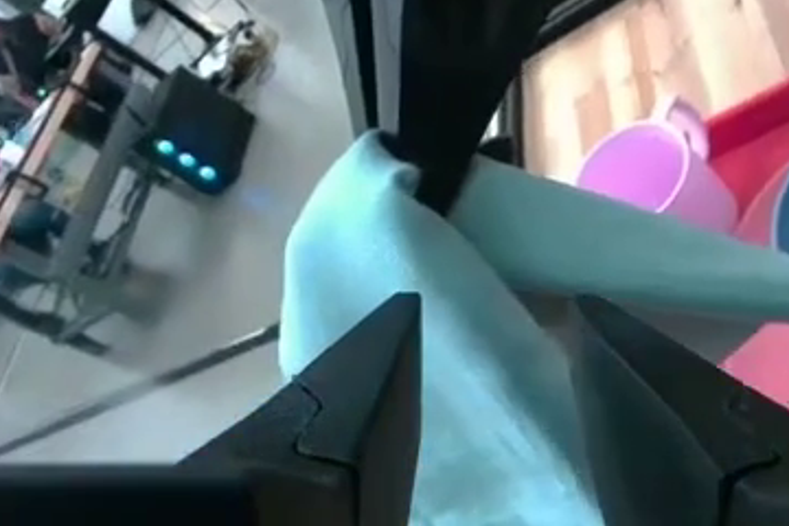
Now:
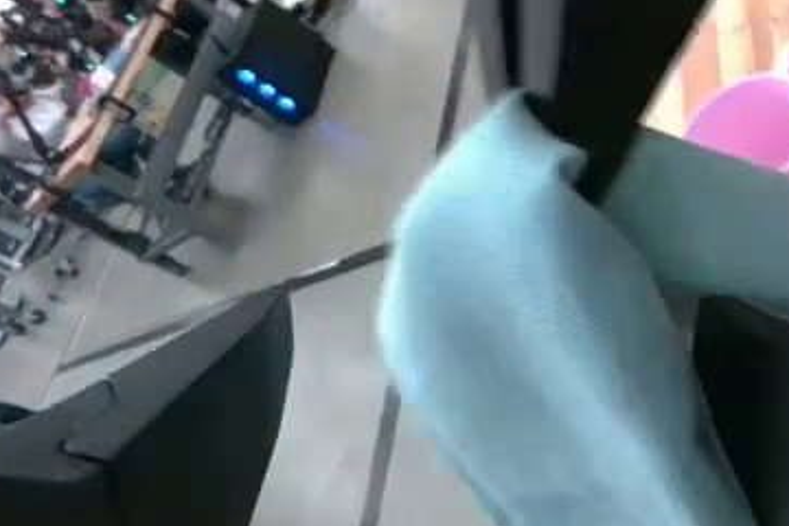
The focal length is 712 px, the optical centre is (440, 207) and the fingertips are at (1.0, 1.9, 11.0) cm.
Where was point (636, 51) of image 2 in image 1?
[466, 97]
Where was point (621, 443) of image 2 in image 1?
[476, 388]
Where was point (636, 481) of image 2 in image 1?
[497, 427]
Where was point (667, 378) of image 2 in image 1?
[520, 345]
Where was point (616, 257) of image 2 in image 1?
[452, 249]
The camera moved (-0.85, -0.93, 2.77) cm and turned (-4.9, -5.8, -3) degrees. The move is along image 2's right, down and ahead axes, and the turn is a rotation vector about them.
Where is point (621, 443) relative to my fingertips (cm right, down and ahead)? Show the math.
Same point in image 1: (476, 388)
Lens distortion: small
Corrected for the turn = (476, 388) rotated by (4.9, 5.8, 3) degrees = (540, 329)
Parallax in y = 329 − 443 = -114 px
Pixels from centre = 329 − 207 = 122 px
Depth = (focal length × move down − pixels from centre × move ahead) ÷ parallax = (712 × (-0.93) − 122 × 2.77) ÷ (-114) = (-662.16 − 337.94) ÷ (-114) = -1000.1 ÷ (-114) = 8.8 cm
Right of the camera = (x − centre x) × depth ÷ focal length = (621 − 440) × 8.8 ÷ 712 = 2.2 cm
Down from the camera = (y − centre y) × depth ÷ focal length = (443 − 207) × 8.8 ÷ 712 = 2.9 cm
Offset = (right, down, depth) − fingertips = (2.2, 2.9, 8.8) − (1.0, 1.9, 11.0) = (1.2, 1.0, -2.2) cm
Would closing now pinch that exact spot? yes
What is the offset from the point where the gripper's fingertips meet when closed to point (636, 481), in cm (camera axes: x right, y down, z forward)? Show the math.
Same point in image 1: (497, 427)
Lens distortion: small
Corrected for the turn = (497, 427) rotated by (4.9, 5.8, 3) degrees = (558, 369)
Parallax in y = 369 − 481 = -112 px
Pixels from centre = 369 − 207 = 162 px
Depth = (focal length × move down − pixels from centre × move ahead) ÷ parallax = (712 × (-0.93) − 162 × 2.77) ÷ (-112) = (-662.16 − 448.74) ÷ (-112) = -1110.9 ÷ (-112) = 9.9 cm
Right of the camera = (x − centre x) × depth ÷ focal length = (636 − 440) × 9.9 ÷ 712 = 2.7 cm
Down from the camera = (y − centre y) × depth ÷ focal length = (481 − 207) × 9.9 ÷ 712 = 3.8 cm
Offset = (right, down, depth) − fingertips = (2.7, 3.8, 9.9) − (1.0, 1.9, 11.0) = (1.7, 1.9, -1.1) cm
Would closing now pinch that exact spot? maybe
